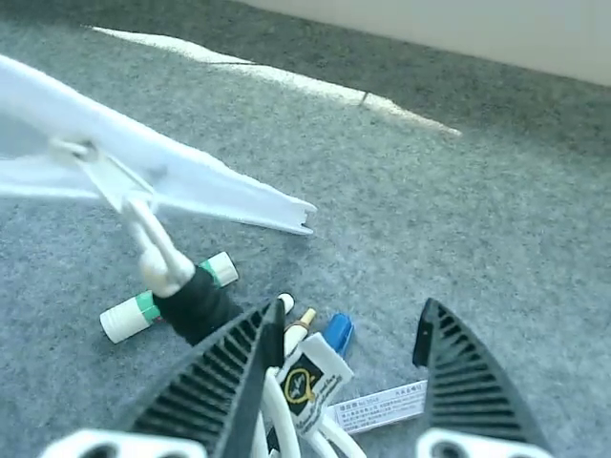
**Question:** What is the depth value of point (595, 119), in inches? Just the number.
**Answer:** 14.3

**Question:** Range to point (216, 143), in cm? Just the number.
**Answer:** 35.4

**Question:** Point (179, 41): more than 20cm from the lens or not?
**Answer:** Yes.

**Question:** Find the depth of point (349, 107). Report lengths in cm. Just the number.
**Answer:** 37.7

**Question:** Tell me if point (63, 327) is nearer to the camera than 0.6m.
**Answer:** Yes.

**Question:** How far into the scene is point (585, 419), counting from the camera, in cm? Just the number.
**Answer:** 22.5

